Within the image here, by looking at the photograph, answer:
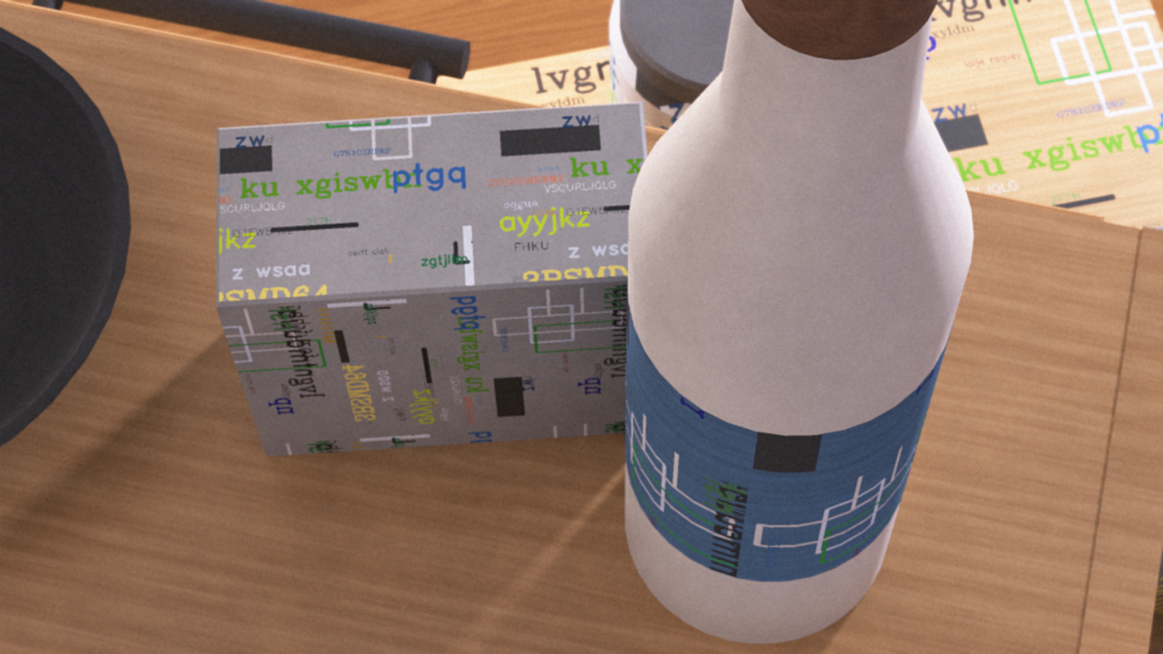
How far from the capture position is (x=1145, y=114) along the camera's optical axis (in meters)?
1.013

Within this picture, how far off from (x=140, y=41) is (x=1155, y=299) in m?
0.258

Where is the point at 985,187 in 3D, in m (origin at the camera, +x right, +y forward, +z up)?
(0.172, 0.998, 0.059)

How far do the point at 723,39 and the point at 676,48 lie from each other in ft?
0.059

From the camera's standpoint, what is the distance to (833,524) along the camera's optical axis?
0.459 metres

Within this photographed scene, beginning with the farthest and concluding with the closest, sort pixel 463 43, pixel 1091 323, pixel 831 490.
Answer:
pixel 463 43 → pixel 1091 323 → pixel 831 490

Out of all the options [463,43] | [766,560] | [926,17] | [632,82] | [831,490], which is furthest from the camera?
[632,82]

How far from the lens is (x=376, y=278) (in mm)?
472

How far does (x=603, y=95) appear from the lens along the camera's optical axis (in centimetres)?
102.1

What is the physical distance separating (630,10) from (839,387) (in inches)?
19.44

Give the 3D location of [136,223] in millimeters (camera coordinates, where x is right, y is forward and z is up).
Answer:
(-108, 568, 25)

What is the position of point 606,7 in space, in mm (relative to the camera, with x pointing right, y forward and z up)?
(22, 2132, 291)

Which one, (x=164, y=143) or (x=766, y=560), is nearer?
(x=766, y=560)

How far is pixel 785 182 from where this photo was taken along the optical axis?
14.37 inches

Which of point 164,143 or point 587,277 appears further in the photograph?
point 164,143

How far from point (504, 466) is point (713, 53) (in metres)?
0.360

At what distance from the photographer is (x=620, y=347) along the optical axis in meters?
0.500

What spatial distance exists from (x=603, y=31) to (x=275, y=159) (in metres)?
1.655

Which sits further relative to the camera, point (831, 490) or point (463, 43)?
point (463, 43)

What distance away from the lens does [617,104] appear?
49.0 cm

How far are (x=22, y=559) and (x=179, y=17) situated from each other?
188 mm

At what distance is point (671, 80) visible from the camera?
0.863 meters

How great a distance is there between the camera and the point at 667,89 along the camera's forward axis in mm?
870
